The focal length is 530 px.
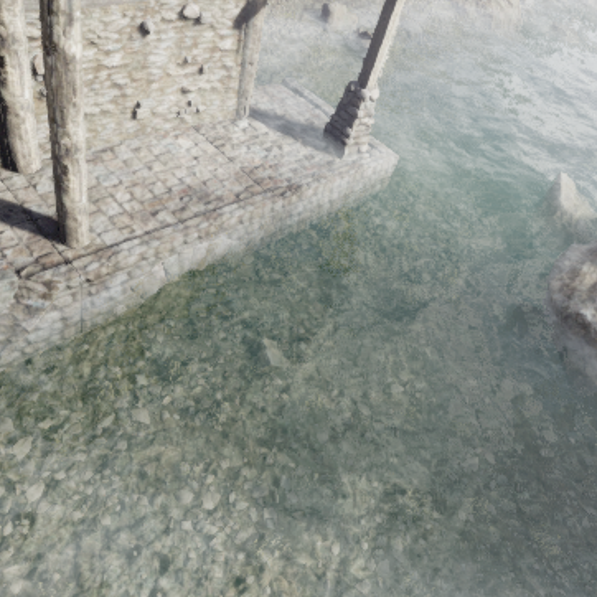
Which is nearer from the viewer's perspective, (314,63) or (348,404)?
(348,404)

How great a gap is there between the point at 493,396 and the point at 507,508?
78.2 inches

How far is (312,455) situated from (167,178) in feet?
18.1

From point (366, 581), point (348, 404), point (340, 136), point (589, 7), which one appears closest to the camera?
point (366, 581)

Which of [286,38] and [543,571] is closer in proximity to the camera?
[543,571]

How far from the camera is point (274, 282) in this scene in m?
10.1

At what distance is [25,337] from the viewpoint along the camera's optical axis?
7.74 meters

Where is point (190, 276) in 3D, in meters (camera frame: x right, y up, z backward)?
(-1.97, 0.45, -9.70)

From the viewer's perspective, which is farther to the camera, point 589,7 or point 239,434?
point 589,7

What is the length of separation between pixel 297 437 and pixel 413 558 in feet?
7.36

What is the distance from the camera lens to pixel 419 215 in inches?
491

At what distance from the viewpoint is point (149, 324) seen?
8.88 meters

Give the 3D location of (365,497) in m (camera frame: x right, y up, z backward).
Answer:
(0.98, -2.83, -7.91)

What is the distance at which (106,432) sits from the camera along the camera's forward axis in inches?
301

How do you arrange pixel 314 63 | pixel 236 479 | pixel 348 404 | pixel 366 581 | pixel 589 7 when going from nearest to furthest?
1. pixel 366 581
2. pixel 236 479
3. pixel 348 404
4. pixel 314 63
5. pixel 589 7

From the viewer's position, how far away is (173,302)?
30.4ft

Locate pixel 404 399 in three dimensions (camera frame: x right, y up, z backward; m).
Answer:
(1.82, -1.68, -9.13)

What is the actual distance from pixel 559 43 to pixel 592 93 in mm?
3737

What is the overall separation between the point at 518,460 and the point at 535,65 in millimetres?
17296

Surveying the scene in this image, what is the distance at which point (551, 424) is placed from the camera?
9.46 m

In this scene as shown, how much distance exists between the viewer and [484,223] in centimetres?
1288

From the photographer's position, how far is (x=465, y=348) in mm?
10166

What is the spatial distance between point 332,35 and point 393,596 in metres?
15.5
